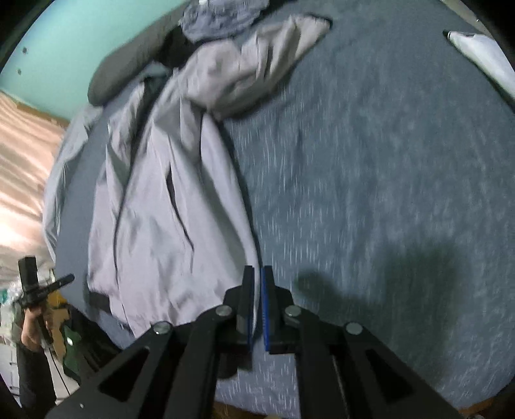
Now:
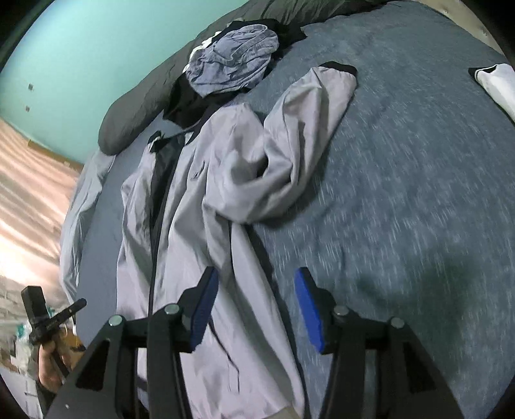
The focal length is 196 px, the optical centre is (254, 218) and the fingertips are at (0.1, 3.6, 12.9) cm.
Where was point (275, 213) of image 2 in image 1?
[242, 105]
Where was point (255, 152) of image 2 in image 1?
[231, 68]
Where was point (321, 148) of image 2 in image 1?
[288, 64]
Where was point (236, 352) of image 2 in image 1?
[193, 226]
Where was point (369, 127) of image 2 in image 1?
[333, 53]
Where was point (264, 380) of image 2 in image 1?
[218, 255]
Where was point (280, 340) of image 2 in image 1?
[236, 204]
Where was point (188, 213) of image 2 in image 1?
[168, 114]
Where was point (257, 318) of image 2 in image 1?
[215, 186]
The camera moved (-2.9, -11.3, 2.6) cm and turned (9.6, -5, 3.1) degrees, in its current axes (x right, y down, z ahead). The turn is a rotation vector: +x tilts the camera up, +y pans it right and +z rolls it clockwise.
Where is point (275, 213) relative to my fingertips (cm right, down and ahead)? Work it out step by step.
Same point in image 1: (242, 105)
Lens distortion: too large to triangulate
Estimated depth ≈ 24.6 cm
Right of the camera = (x − centre x) × depth / focal length = (275 − 254) × 24.6 / 196 = 2.6 cm
Down from the camera = (y − centre y) × depth / focal length = (213 − 218) × 24.6 / 196 = -0.6 cm
Offset = (right, down, depth) − fingertips = (2.6, -0.6, 24.6) − (0.1, 3.6, 12.9) = (2.5, -4.2, 11.7) cm
If I closed now, would that point be between the fingertips? no
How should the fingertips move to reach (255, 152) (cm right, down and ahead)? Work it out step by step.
Same point in image 1: (231, 68)
Lens distortion: too large to triangulate
Estimated depth ≈ 29.2 cm
Right of the camera ≈ 0.2 cm
Down from the camera ≈ -10.2 cm
Offset = (right, down, depth) − fingertips = (0.2, -10.2, 29.2) − (0.1, 3.6, 12.9) = (0.1, -13.8, 16.3) cm
If I closed now, would that point be between the fingertips? no
